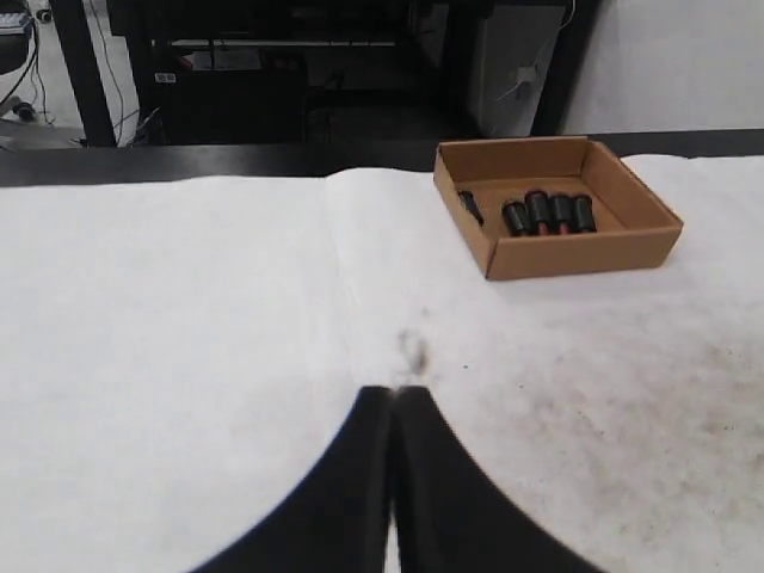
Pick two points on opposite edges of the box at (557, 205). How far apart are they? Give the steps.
Physical size ≈ 17.4 cm
Opposite edges: (450, 213), (661, 199)
Apparent size = √((661 − 450)² + (213 − 199)²) = 211 px
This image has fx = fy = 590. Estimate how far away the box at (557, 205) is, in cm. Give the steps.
Distance from the camera = focal length × physical size / apparent size = 590 × 17.4 / 211 = 48.7 cm
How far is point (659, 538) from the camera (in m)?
0.299
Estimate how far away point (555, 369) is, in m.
0.383
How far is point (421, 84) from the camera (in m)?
2.219
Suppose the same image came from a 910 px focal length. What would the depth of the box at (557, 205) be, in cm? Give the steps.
Distance from the camera = focal length × physical size / apparent size = 910 × 17.4 / 211 = 75.0 cm
